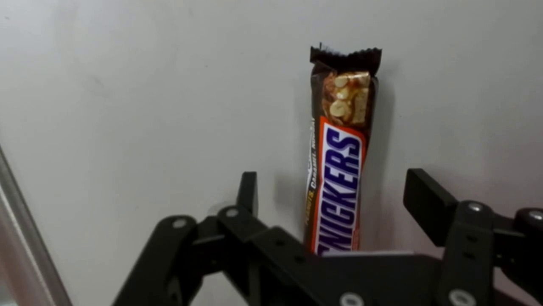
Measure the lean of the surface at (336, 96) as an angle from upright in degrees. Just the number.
72

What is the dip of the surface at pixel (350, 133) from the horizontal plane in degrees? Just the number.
5

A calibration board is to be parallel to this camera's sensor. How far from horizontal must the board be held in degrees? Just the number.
15

